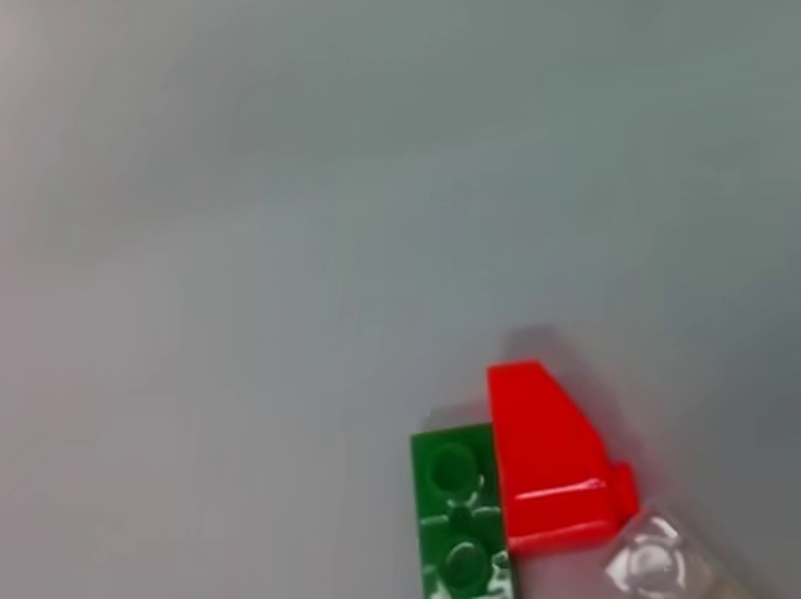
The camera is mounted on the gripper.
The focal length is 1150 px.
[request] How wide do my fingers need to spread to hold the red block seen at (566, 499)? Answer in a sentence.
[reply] The real-world width of the red block seen at (566, 499) is close to 19 millimetres.
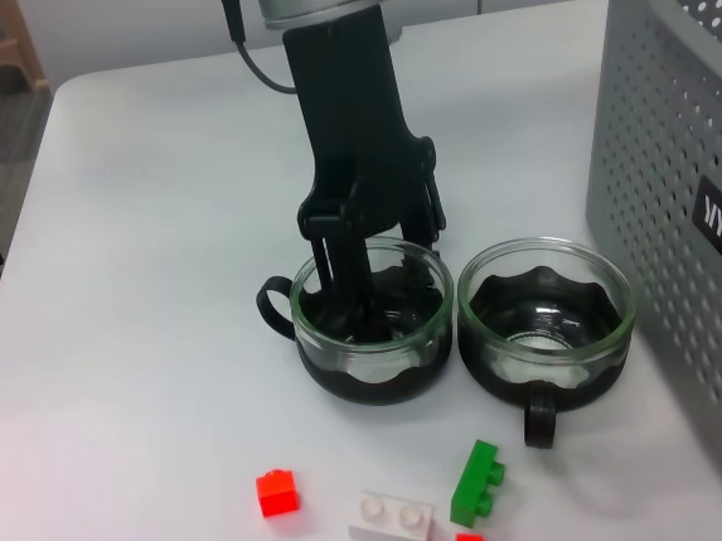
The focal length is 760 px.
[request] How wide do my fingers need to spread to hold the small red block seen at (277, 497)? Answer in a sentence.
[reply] The real-world width of the small red block seen at (277, 497) is close to 14 millimetres.
